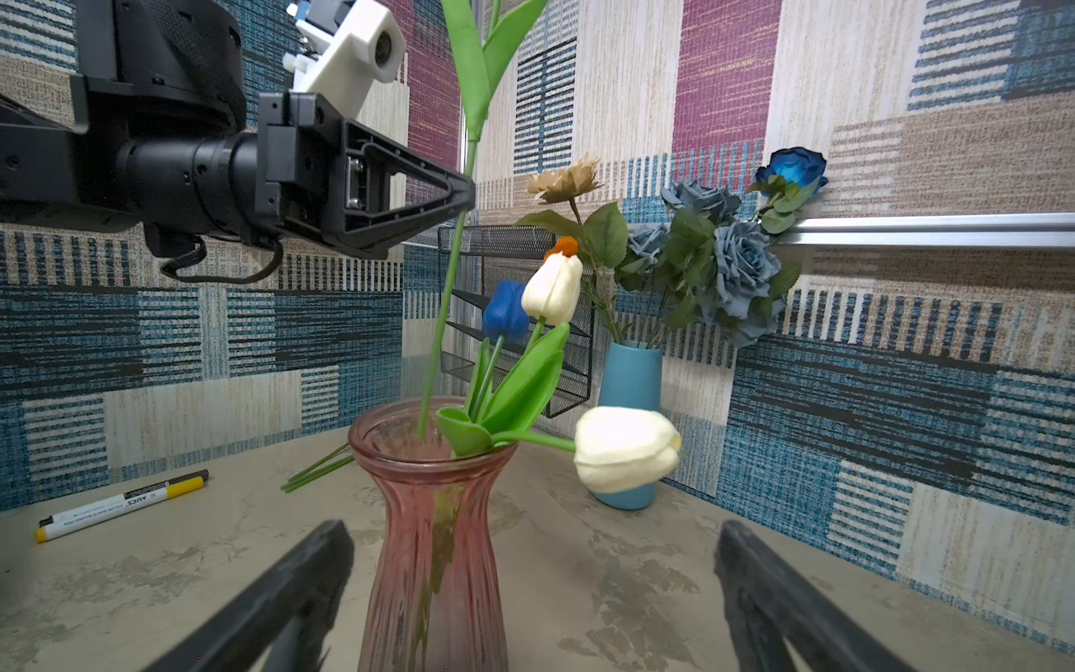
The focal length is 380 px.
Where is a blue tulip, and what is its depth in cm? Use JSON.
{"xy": [505, 320], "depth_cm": 27.2}
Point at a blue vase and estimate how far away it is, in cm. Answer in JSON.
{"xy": [632, 367], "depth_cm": 51.2}
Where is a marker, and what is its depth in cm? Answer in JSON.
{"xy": [185, 486], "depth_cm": 49.9}
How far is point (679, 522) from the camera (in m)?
0.52
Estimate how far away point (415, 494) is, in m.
0.19
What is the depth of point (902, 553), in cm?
46.4
